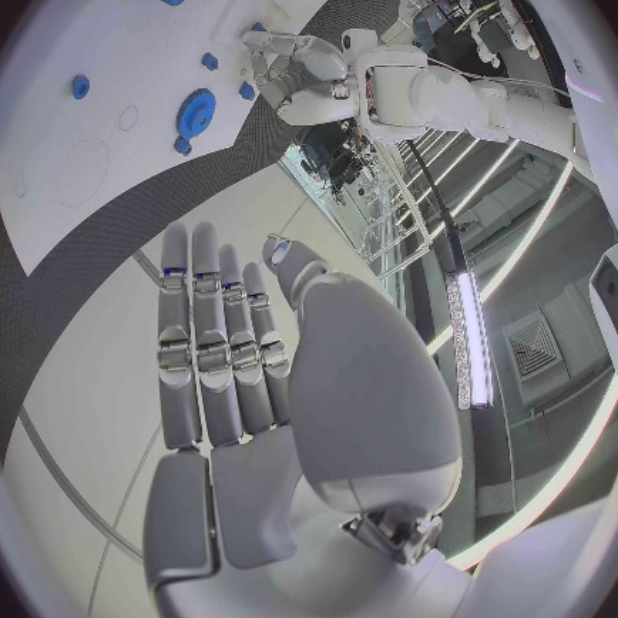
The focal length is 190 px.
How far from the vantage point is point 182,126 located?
0.177 metres

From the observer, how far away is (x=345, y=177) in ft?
6.305

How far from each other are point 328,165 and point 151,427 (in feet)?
7.614

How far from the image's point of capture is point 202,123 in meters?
0.200

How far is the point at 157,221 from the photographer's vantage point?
306mm

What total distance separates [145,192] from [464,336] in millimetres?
839

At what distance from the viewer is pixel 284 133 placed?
0.541 m

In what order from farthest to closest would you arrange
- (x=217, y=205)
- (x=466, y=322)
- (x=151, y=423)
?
(x=217, y=205) > (x=151, y=423) > (x=466, y=322)

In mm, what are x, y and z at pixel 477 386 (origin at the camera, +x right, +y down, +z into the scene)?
(496, 182, 421)

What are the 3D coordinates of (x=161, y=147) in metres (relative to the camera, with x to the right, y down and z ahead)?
(-0.203, -0.179, 0.184)

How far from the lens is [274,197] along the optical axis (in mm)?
1338

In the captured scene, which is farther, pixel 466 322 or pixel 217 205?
pixel 217 205

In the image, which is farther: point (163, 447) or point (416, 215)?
point (416, 215)

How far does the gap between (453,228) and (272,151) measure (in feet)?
2.349

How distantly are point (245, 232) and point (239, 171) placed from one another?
804 mm

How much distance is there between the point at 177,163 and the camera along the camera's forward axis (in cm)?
24.0

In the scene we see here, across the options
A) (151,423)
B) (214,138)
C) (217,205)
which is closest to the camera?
(214,138)

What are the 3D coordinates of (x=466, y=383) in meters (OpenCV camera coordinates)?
(0.472, 0.179, 0.449)

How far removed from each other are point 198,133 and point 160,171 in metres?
0.079

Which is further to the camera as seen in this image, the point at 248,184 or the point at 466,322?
the point at 248,184

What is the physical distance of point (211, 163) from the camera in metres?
0.340

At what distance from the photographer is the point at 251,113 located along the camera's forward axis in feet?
1.012

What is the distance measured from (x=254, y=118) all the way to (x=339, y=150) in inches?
68.81
